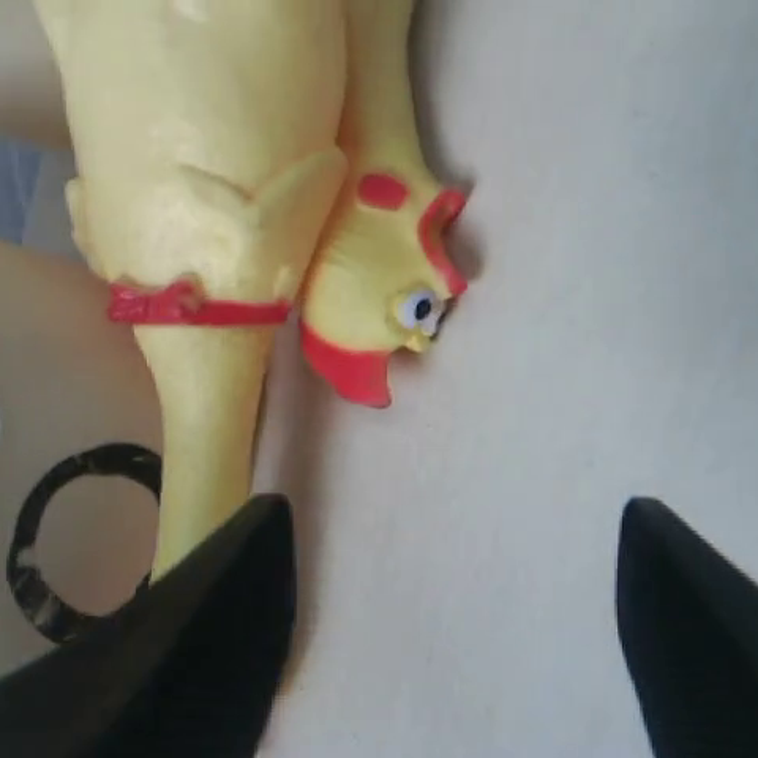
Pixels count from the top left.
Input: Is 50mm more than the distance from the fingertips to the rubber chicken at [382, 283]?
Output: no
